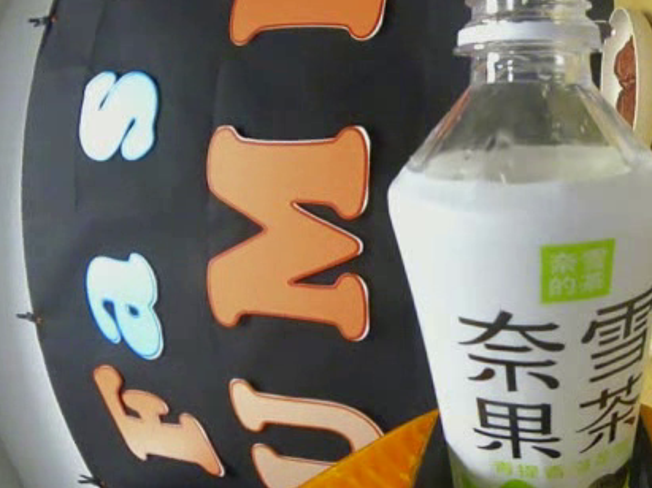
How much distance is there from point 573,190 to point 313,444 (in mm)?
805

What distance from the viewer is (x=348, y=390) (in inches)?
29.14

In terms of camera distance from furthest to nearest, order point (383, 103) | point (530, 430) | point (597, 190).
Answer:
point (383, 103) > point (530, 430) > point (597, 190)

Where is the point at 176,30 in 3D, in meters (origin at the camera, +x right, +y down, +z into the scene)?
(-0.293, -0.394, 0.814)

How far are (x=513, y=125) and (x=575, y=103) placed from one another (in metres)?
0.013

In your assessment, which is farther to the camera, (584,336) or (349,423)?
(349,423)

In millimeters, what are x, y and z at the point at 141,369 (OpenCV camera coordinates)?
(-364, 263, 905)

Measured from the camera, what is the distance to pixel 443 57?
0.646m

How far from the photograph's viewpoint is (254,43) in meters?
0.751

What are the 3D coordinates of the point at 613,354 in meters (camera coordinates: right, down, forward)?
(0.051, 0.025, 0.085)

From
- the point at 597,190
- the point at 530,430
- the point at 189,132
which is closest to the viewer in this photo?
the point at 597,190

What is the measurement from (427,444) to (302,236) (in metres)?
0.611

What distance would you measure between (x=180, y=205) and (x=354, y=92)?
0.345 meters

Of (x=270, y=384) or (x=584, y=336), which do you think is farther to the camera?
(x=270, y=384)

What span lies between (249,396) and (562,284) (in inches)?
31.32

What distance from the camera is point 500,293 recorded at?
0.083 m

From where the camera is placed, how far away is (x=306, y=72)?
2.358 feet

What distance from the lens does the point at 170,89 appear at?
818mm

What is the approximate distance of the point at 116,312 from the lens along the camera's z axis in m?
0.913

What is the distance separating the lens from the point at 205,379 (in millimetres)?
841

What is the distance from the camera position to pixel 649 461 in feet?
0.312

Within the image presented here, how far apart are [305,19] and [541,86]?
0.726 metres

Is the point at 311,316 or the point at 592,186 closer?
the point at 592,186
